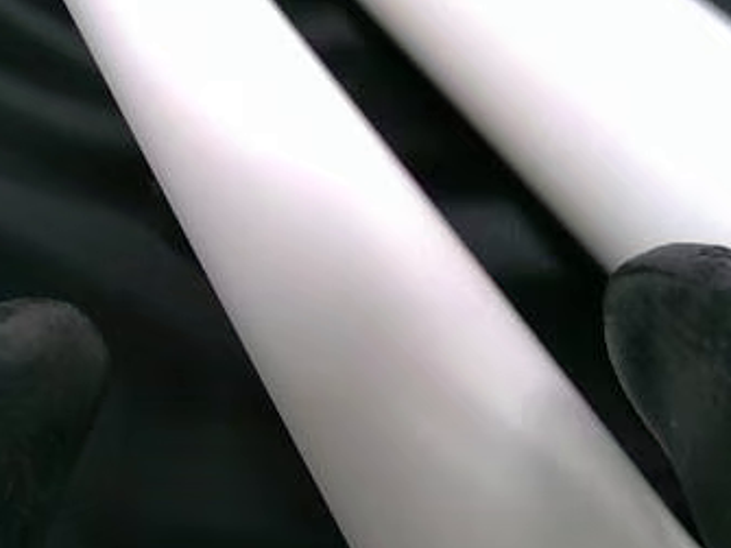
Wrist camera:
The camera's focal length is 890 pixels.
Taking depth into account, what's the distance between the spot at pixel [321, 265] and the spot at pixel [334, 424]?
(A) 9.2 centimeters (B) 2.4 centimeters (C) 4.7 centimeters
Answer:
(B)
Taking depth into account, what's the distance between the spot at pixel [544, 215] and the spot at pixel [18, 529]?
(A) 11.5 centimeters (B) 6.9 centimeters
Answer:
(A)
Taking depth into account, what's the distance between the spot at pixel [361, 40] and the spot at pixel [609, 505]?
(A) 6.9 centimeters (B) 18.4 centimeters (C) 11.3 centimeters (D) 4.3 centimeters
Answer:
(C)
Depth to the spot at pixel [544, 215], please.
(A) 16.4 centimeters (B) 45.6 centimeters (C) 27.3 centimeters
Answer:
(A)
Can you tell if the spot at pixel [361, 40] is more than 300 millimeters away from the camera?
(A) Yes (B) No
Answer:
(B)
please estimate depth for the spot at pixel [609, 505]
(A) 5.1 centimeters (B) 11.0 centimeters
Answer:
(B)
